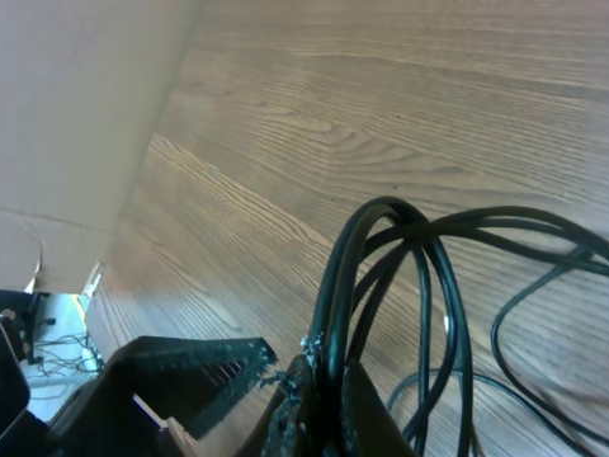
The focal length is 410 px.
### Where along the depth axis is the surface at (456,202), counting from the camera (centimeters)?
About 37.1 centimeters.

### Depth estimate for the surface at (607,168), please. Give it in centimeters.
I'd estimate 29.1 centimeters.

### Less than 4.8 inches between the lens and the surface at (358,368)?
yes

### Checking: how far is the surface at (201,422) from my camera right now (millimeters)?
The surface at (201,422) sits about 227 millimeters away.

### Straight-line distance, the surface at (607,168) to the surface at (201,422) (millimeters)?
Roughly 327 millimeters.

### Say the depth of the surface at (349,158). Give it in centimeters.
It's roughly 47.3 centimeters from the lens.

